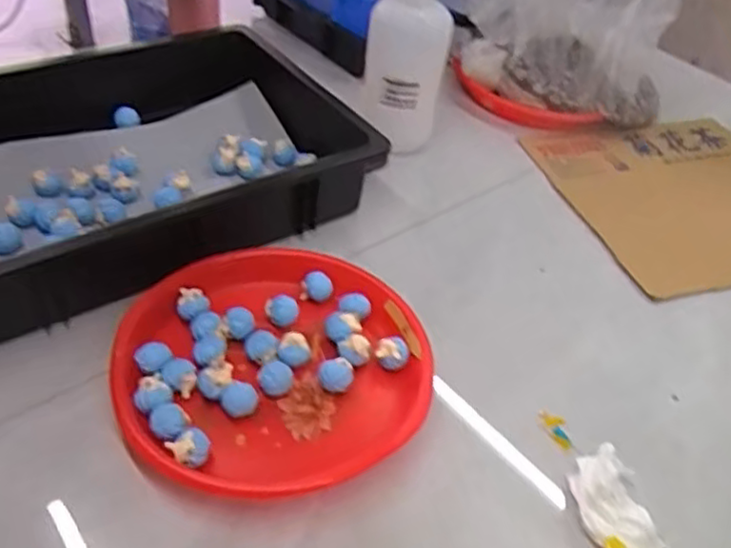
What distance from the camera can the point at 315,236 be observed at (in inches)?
28.27

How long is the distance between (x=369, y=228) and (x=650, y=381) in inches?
12.34

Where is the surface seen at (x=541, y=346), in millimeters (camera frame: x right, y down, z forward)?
(165, 68, 647)

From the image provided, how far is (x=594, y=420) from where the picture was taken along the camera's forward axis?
1.926 feet

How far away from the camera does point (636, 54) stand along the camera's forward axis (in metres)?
0.917

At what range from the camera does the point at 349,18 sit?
971 mm

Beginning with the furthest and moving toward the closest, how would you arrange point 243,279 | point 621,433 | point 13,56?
point 13,56
point 243,279
point 621,433

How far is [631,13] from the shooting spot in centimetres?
92.6

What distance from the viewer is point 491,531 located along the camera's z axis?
1.638ft

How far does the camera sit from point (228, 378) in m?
0.550

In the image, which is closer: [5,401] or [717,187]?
[5,401]

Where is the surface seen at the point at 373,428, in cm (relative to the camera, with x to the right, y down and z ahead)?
(0.6, 12.1, 54.0)

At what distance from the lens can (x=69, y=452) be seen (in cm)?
51.4

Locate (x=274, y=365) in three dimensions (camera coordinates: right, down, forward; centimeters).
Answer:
(-7.5, 7.5, 56.6)

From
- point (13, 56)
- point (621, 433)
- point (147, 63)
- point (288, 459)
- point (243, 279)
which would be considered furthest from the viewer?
point (13, 56)

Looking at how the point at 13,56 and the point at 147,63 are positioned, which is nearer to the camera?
the point at 147,63

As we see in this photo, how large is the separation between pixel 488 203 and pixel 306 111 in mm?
232

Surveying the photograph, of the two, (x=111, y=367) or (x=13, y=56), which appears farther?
(x=13, y=56)

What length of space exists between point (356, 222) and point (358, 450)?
299 mm

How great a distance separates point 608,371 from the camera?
24.76 inches

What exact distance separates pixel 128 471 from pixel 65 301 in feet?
0.756

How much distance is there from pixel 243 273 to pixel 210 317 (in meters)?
0.068

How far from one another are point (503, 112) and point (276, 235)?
408 mm
